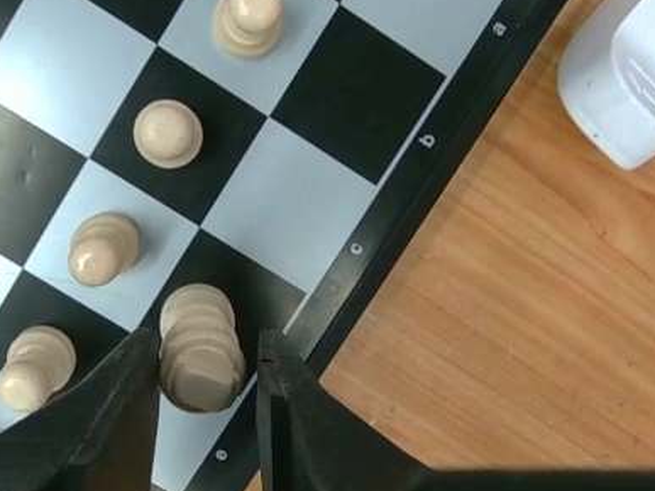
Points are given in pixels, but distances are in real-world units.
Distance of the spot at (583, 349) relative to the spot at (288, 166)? approx 4.0 inches
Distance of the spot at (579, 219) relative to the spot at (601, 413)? approx 2.3 inches
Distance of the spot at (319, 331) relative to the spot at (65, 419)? approx 3.9 inches
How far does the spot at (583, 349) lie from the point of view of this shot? It's roughly 8.5 inches from the lens.
